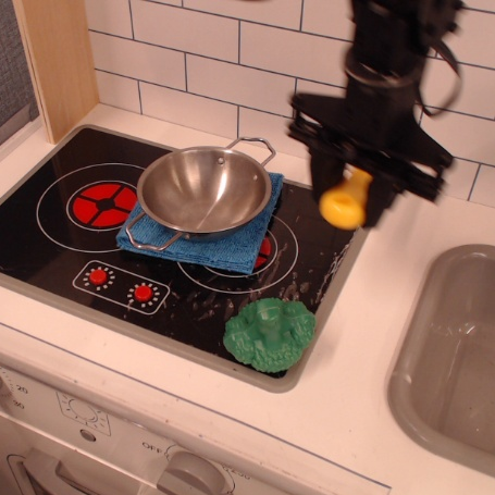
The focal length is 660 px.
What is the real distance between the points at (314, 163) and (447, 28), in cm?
11.0
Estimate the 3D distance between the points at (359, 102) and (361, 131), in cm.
1.8
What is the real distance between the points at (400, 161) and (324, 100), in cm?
6.0
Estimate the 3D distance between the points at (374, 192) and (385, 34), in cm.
10.0
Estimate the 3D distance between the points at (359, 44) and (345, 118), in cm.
4.7
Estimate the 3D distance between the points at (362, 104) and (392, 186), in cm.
5.2
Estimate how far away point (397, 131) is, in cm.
38.2
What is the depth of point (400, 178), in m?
0.387
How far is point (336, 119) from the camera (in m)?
0.390
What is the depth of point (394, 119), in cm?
37.1
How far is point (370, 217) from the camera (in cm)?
41.3
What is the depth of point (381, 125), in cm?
36.4
